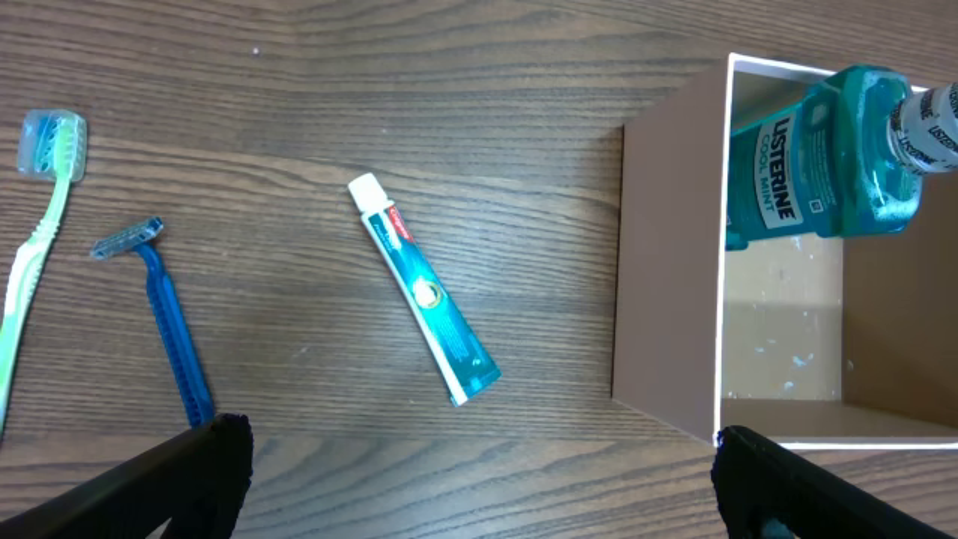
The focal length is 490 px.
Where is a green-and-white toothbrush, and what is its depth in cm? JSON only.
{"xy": [51, 157], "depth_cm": 24.6}
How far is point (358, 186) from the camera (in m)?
0.271
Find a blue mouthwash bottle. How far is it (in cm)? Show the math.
Location: (830, 162)
Opposite edges: (832, 76), (849, 235)
Size in the image = √((849 - 832)² + (235 - 76)²) = 160 px
Actual size ≈ 7.3 cm
Distance from the camera = focal length · actual size / size in the image = 490 · 7.3 / 160 = 22.4 cm
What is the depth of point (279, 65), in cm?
28.4
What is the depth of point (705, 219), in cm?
23.3
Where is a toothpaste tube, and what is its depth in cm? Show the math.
Location: (467, 367)
Opposite edges: (370, 173), (479, 392)
Size in the image = √((479 - 370)² + (392 - 173)²) = 245 px
Actual size ≈ 14.2 cm
Distance from the camera = focal length · actual size / size in the image = 490 · 14.2 / 245 = 28.4 cm
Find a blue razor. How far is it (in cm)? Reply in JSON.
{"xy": [130, 240], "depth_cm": 24.9}
